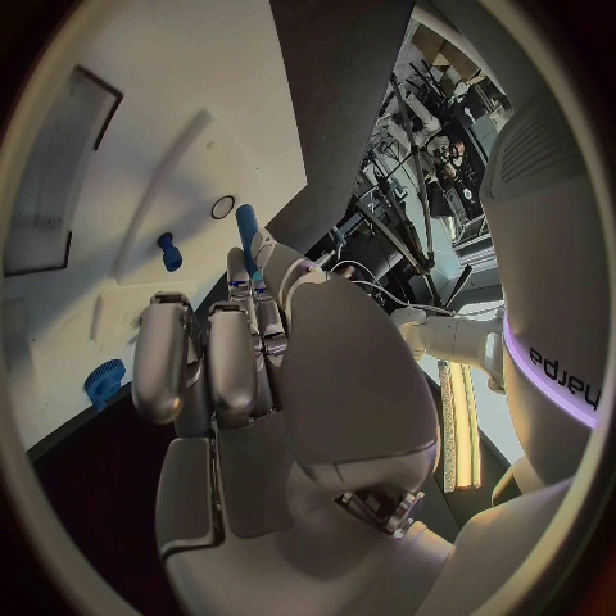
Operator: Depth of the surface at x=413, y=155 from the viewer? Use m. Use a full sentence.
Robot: From where the picture was taken, the surface at x=413, y=155 is about 0.440 metres away.
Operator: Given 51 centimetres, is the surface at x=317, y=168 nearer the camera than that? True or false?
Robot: True.
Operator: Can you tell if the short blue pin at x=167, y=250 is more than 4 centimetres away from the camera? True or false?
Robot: True.
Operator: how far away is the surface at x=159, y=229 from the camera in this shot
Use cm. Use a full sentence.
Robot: From the lens, the surface at x=159, y=229 is about 8.9 centimetres away.
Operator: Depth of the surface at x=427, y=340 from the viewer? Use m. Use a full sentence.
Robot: Along the camera's viewing axis, the surface at x=427, y=340 is 0.366 metres out.
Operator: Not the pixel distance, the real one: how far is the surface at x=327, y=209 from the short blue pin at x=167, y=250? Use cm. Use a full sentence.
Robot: Going straight from the surface at x=327, y=209 to the short blue pin at x=167, y=250 covers 36.7 centimetres.
